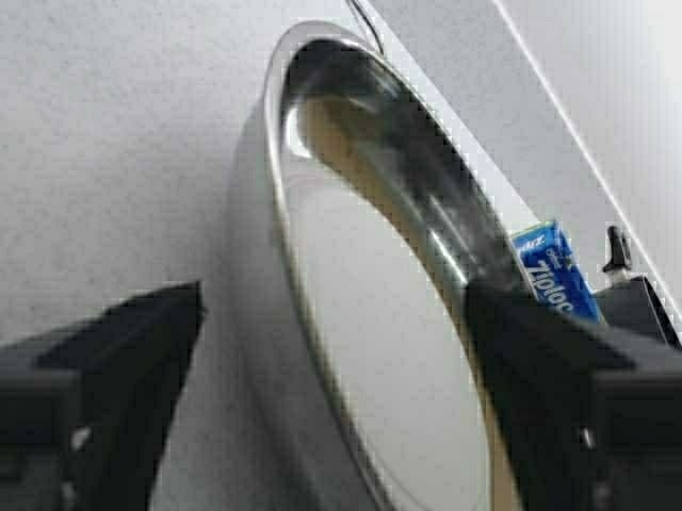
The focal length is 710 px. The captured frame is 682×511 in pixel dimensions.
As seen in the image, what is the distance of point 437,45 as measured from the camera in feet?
2.27

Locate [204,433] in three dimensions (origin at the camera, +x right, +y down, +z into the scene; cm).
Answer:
(-4.2, 4.9, 21.8)

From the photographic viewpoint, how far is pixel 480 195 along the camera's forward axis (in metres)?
0.42

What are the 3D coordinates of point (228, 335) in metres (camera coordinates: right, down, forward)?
(-0.039, 0.021, 0.247)

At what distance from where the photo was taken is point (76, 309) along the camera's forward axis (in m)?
0.20

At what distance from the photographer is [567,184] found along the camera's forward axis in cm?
90.2

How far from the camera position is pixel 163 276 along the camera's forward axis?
23.1cm

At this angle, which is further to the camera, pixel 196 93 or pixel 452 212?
pixel 452 212

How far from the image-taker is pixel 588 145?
846mm

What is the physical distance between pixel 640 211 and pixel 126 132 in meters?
0.89

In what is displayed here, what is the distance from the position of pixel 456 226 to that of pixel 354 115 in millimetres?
104

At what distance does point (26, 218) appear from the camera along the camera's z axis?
0.639 ft

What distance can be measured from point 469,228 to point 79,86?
0.812ft

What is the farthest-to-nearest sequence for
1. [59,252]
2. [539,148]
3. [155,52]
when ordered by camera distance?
[539,148] > [155,52] > [59,252]

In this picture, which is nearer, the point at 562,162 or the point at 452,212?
the point at 452,212

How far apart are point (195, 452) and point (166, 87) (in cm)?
14.5

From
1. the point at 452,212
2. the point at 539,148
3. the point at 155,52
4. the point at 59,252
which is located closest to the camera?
the point at 59,252

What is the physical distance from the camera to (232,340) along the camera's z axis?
0.812 feet

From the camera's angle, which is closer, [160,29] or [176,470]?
[176,470]

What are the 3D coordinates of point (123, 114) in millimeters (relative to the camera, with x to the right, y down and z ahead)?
(-76, -56, 249)

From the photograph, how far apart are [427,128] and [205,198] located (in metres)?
0.16

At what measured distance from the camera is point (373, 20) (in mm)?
574

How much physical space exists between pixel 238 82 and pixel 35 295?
17.3cm
